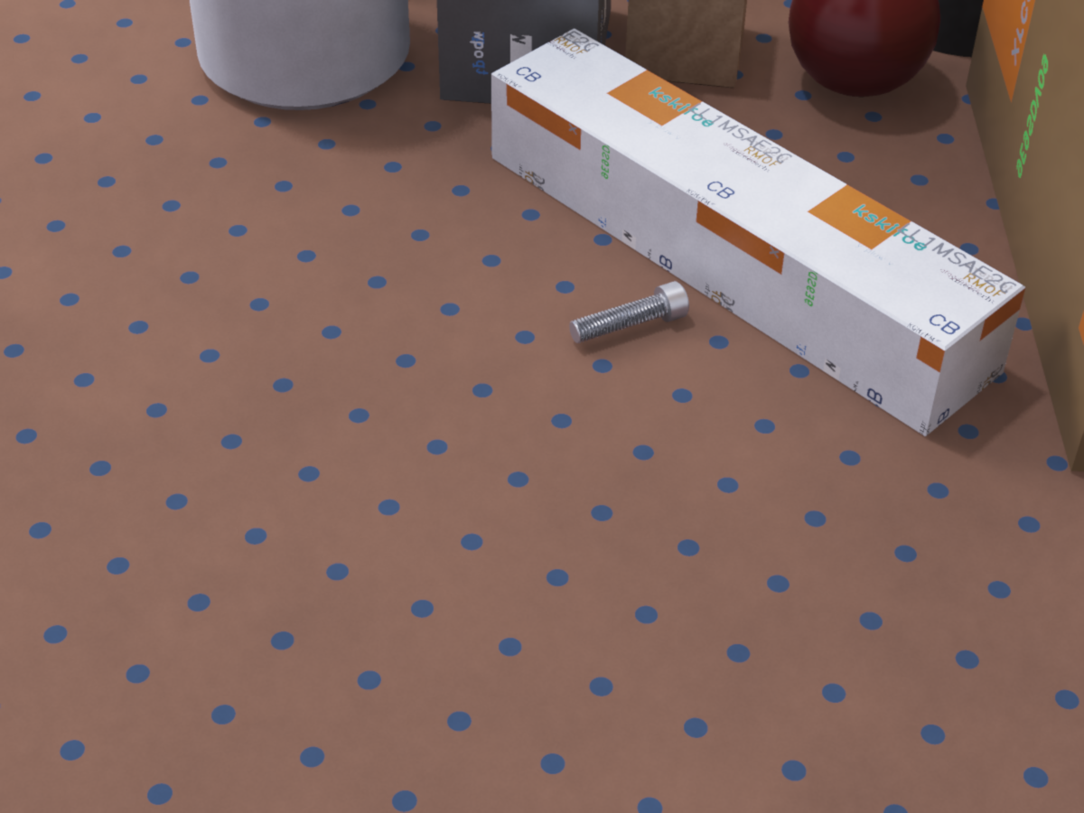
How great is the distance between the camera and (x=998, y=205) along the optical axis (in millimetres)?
658

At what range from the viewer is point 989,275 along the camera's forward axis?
1.880ft

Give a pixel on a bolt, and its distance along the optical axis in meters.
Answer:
[633,313], 0.604 meters

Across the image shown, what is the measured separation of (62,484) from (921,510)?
10.32 inches

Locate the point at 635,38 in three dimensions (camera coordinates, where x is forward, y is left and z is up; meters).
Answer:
(0.699, -0.036, 0.141)

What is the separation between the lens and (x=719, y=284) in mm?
613

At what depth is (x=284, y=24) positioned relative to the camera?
2.174 ft

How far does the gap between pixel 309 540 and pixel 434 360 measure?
8.5 centimetres

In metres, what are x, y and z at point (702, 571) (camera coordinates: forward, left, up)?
(0.537, -0.047, -0.048)

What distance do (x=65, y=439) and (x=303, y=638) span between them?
11.3 cm

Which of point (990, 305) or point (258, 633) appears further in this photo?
point (990, 305)

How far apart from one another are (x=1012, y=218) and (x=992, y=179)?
0.033 m

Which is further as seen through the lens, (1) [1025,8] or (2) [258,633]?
(1) [1025,8]

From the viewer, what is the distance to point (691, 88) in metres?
0.709

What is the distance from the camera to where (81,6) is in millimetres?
745

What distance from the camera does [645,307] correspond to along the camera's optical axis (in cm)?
60.5

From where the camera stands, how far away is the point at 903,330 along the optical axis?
55.8 centimetres

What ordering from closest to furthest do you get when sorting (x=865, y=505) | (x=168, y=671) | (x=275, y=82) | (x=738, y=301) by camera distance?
(x=168, y=671) → (x=865, y=505) → (x=738, y=301) → (x=275, y=82)
